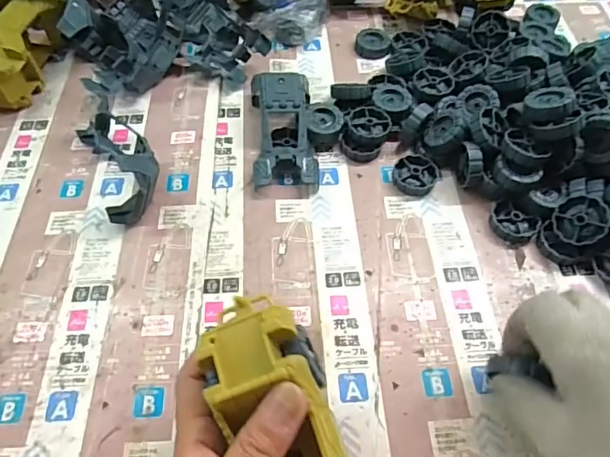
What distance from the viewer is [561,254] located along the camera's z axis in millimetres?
398

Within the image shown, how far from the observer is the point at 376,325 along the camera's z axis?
368 mm

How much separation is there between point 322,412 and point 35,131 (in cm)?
41.1

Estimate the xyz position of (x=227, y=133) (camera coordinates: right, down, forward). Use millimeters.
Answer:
(-75, -92, 474)

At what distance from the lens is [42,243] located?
40.8 cm

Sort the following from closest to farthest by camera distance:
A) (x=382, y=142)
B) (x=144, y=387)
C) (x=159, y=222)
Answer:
(x=144, y=387), (x=159, y=222), (x=382, y=142)

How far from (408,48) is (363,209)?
0.221 meters

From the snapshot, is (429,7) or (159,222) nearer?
(159,222)

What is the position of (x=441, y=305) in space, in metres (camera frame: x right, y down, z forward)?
(0.106, 0.060, 0.378)

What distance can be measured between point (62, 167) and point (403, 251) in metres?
0.320

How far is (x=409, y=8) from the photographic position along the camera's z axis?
0.542 m

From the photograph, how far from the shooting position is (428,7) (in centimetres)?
54.0

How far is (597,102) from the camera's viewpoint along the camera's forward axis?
43.0 cm

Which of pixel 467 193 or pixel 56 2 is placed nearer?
pixel 467 193

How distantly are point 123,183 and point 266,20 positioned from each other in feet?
0.819

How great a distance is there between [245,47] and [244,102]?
6.1cm

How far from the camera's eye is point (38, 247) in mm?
407

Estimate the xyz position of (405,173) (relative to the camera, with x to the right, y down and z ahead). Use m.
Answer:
(0.090, -0.050, 0.439)

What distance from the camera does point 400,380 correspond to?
346mm

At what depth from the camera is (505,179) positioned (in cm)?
40.8

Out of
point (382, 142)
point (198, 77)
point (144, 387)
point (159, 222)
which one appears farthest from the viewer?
point (198, 77)

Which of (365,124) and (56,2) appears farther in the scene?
(56,2)

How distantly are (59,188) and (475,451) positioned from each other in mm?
398
